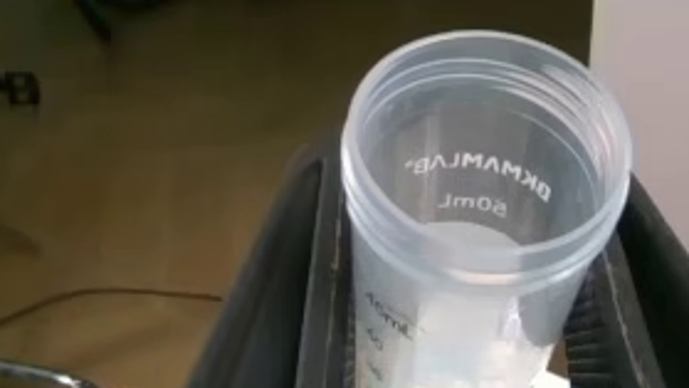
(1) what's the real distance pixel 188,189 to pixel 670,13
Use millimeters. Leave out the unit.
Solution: 1382
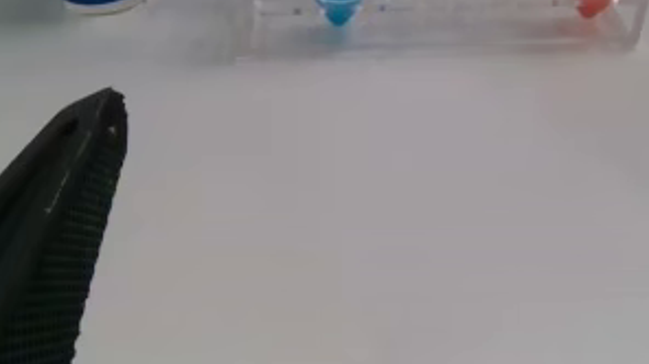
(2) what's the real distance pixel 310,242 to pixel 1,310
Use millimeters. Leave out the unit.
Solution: 234
